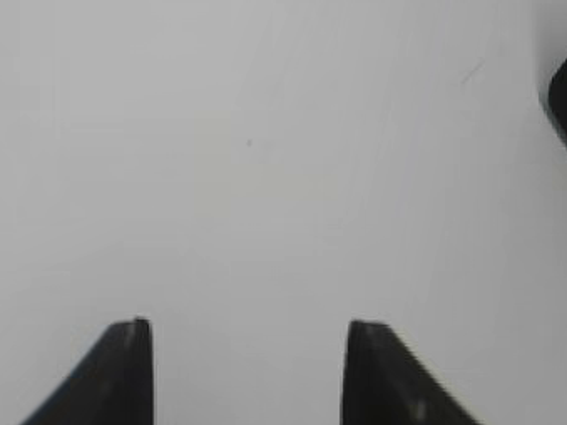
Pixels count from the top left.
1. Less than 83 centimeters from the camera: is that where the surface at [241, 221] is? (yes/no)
yes
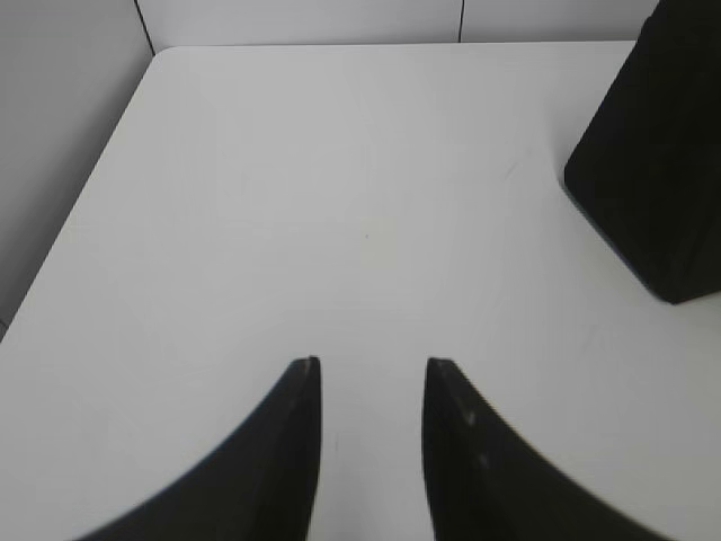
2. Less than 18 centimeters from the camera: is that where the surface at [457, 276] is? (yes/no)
no
